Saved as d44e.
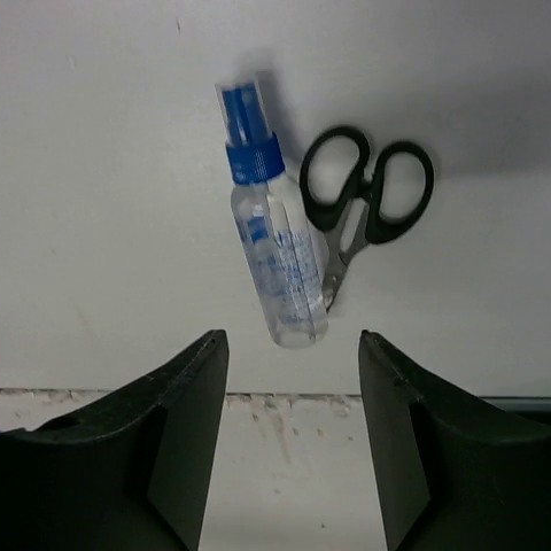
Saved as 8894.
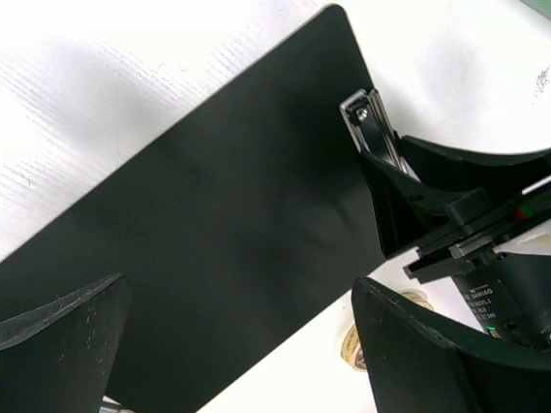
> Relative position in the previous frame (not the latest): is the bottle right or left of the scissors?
Left.
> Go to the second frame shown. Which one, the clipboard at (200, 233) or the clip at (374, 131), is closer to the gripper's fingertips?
The clipboard.
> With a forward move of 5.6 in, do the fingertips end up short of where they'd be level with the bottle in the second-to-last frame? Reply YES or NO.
NO.
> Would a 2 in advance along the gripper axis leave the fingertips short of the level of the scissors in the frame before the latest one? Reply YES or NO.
YES.
